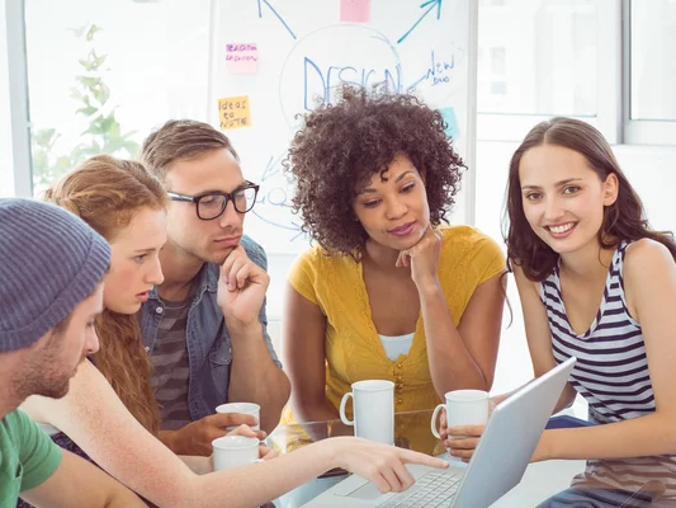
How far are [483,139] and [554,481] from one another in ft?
8.64

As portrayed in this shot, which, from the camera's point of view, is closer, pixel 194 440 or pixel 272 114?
pixel 194 440

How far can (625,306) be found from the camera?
5.92 ft

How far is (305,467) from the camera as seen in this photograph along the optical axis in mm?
1381

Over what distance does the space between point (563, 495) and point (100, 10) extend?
2.81 meters

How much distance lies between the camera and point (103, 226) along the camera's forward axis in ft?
4.90

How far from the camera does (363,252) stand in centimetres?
220

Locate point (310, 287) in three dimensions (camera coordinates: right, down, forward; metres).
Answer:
(-0.06, 0.08, 2.14)

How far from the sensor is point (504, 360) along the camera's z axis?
3.84m

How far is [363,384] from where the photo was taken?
5.40 feet

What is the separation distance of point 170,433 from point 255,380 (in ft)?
0.95

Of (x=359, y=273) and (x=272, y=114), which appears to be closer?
(x=359, y=273)

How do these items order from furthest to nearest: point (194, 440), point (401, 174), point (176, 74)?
point (176, 74)
point (401, 174)
point (194, 440)

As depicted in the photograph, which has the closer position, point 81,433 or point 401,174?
point 81,433

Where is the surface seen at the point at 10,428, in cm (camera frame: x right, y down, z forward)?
(-42, 23, 120)

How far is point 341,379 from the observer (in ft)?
7.03

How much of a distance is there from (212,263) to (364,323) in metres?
0.37

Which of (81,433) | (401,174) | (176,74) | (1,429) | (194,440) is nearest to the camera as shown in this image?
(1,429)

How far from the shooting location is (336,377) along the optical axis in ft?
7.09

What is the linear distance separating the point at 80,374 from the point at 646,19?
8.77 feet

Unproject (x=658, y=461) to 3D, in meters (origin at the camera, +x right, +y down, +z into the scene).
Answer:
(0.55, 0.35, 1.59)

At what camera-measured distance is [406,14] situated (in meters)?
3.01

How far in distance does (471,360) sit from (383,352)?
0.20 metres
